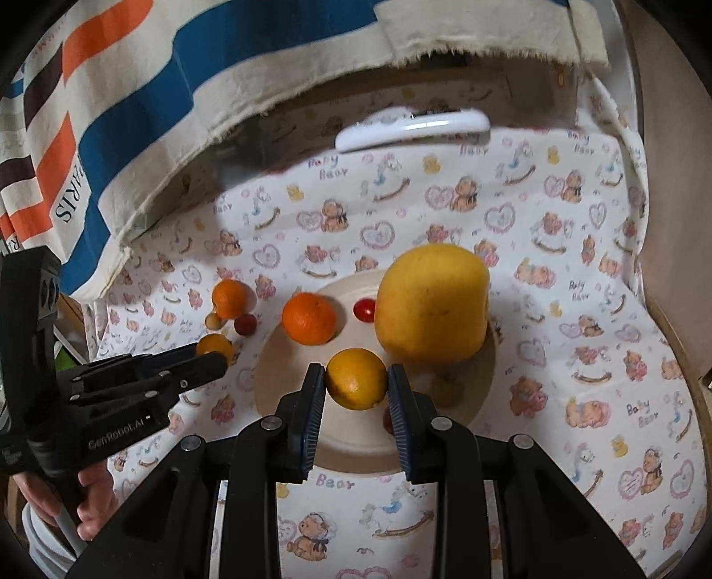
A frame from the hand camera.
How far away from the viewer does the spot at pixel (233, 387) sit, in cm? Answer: 24.7 centimeters
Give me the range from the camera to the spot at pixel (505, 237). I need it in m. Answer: 0.254 meters
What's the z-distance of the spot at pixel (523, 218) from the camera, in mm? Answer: 238 millimeters
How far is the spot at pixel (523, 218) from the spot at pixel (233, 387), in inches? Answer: 13.6 inches
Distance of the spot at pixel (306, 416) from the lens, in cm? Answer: 8.1 centimeters
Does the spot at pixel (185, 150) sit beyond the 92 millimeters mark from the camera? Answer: Yes
